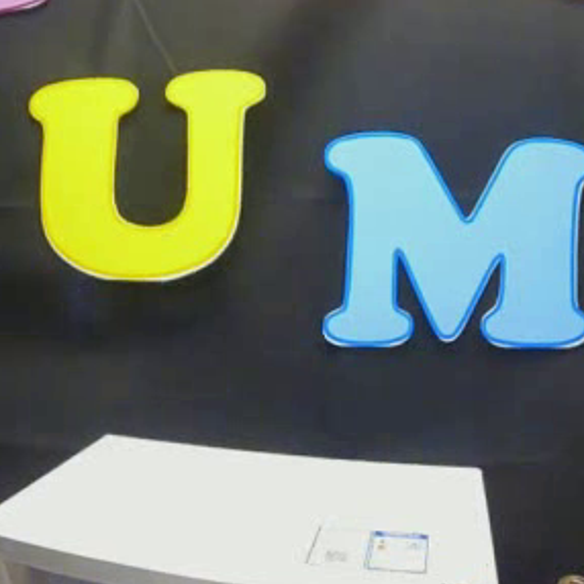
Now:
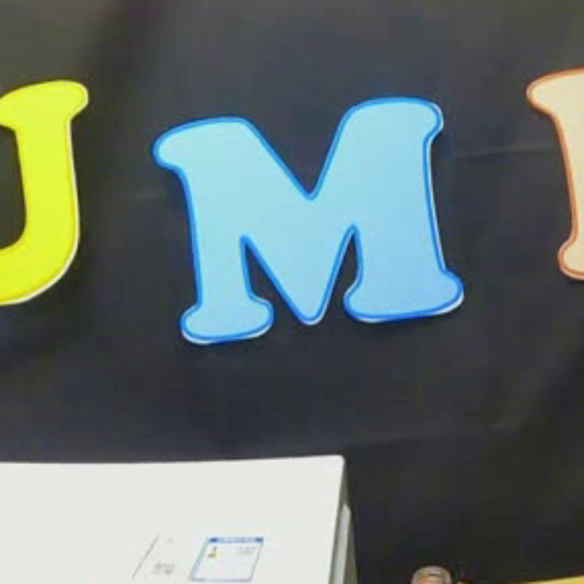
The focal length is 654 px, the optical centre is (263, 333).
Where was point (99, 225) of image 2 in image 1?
[255, 217]
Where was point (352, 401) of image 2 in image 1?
[473, 419]
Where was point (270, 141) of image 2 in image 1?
[435, 162]
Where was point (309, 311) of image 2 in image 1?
[447, 328]
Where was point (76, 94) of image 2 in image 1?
[254, 87]
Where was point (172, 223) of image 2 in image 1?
[330, 226]
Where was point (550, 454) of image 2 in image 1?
out of view
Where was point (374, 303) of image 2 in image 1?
[508, 329]
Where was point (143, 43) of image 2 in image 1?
[322, 48]
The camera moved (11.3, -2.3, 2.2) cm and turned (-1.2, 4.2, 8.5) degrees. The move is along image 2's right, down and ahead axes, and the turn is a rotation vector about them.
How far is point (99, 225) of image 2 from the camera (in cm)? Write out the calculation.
Match in image 1: (255, 217)
Lens distortion: too large to triangulate
Depth ~ 78.8 cm
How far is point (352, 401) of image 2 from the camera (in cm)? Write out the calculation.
Match in image 1: (473, 419)
Lens distortion: too large to triangulate
Depth ~ 79.2 cm
